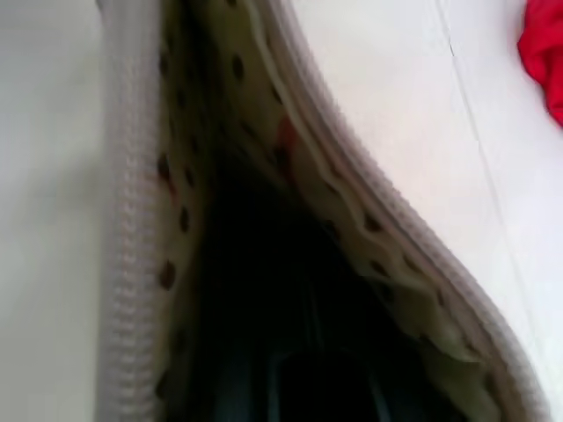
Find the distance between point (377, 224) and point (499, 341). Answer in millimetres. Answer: 28 millimetres
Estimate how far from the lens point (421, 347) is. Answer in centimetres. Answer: 6.1 centimetres
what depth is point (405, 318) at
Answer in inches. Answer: 2.5 inches
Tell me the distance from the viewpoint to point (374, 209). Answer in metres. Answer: 0.057 metres
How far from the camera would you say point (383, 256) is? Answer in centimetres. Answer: 6.2 centimetres
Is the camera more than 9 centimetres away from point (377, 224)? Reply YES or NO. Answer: NO
